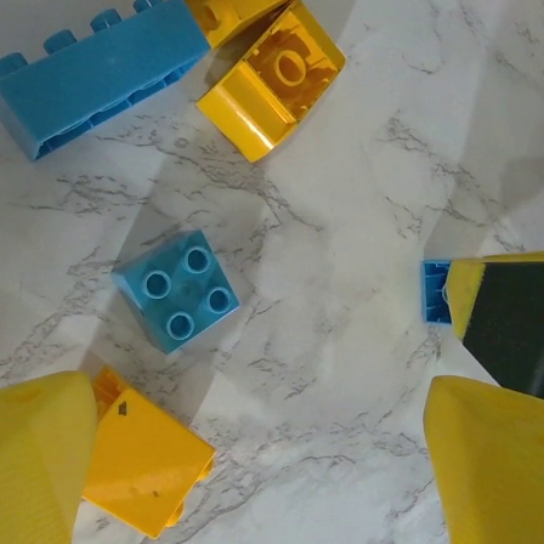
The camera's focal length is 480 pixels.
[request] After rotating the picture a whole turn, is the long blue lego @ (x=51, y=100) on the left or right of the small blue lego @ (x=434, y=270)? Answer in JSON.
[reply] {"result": "left"}
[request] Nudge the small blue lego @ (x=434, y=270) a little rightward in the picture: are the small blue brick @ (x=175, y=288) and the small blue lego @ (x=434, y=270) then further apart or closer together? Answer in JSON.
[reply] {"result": "further apart"}
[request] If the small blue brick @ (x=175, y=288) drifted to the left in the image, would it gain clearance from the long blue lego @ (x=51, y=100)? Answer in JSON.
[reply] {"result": "no"}
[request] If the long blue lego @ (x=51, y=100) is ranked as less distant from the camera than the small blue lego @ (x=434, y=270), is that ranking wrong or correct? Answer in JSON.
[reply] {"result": "correct"}
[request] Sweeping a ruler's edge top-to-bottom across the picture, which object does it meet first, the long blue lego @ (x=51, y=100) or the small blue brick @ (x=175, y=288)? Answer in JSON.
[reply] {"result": "the long blue lego"}
